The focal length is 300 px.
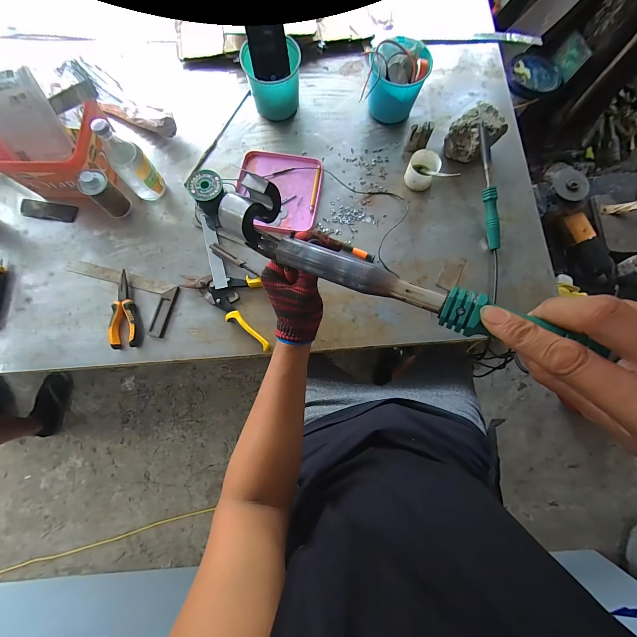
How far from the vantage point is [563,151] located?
1.349 meters

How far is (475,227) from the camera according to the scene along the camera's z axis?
66.2 cm

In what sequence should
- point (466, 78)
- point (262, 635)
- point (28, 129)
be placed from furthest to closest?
point (466, 78) > point (28, 129) > point (262, 635)

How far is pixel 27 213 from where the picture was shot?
0.658 metres

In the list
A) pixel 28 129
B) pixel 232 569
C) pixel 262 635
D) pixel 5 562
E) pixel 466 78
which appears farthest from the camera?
pixel 5 562

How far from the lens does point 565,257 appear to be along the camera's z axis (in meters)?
0.815

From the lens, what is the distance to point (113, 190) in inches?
24.62

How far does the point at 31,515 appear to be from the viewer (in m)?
1.223

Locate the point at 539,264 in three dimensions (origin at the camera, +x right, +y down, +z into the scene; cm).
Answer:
(47.2, -11.4, 63.2)

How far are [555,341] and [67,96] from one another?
0.796 metres

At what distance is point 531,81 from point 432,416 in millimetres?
1438

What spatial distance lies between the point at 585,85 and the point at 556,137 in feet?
0.611

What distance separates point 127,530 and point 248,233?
1.497 metres

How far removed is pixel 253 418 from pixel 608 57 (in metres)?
1.762

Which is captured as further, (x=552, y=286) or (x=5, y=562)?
(x=5, y=562)

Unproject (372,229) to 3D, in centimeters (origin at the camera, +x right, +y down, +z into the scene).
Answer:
(11.9, -19.6, 65.3)

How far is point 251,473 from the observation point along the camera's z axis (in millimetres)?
346

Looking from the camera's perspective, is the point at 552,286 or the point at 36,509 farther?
the point at 36,509

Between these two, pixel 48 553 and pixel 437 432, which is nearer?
pixel 437 432

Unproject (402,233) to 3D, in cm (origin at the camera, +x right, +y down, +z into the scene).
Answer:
(18.4, -18.6, 65.0)

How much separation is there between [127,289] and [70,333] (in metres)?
0.141

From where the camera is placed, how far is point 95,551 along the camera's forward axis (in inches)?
46.61

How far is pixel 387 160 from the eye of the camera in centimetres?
68.7
